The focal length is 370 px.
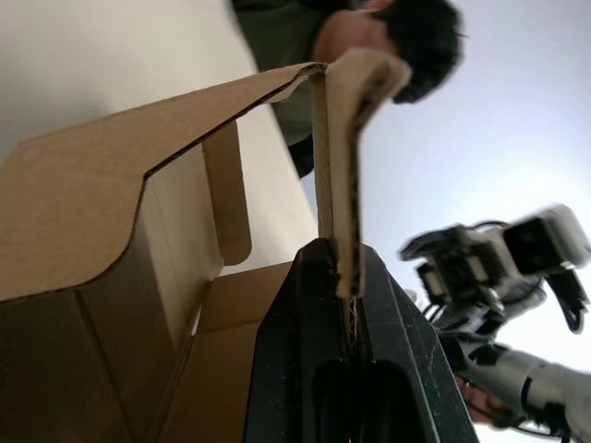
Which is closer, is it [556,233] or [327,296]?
[327,296]

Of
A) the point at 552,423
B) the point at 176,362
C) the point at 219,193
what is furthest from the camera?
the point at 552,423

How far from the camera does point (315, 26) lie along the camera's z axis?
0.86 meters

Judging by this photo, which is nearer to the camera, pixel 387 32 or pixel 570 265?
pixel 570 265

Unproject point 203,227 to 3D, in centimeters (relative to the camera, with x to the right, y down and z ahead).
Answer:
(-4.9, 0.5, 19.4)

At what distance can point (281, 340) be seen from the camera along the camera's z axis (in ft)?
0.21

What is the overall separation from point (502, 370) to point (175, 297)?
1.236 feet

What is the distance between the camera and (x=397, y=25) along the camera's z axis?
822 mm

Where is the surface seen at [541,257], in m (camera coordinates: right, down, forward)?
(0.181, 0.029, 0.268)

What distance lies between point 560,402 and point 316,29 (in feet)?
2.74

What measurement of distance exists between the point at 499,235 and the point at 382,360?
27.0 centimetres

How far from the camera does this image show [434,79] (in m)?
0.83

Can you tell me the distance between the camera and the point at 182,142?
60 millimetres

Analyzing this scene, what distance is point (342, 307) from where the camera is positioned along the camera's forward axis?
2.65 inches

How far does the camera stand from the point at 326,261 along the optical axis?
78 millimetres

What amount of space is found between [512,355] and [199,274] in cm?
37.2

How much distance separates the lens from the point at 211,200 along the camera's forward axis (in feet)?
0.72

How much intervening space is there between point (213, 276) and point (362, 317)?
0.15 m

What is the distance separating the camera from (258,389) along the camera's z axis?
0.187ft

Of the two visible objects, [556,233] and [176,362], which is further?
[556,233]

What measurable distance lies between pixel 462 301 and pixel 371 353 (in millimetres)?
266

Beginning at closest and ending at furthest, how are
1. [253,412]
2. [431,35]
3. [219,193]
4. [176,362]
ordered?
1. [253,412]
2. [176,362]
3. [219,193]
4. [431,35]

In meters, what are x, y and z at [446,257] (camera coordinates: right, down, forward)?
(0.124, 0.032, 0.302)
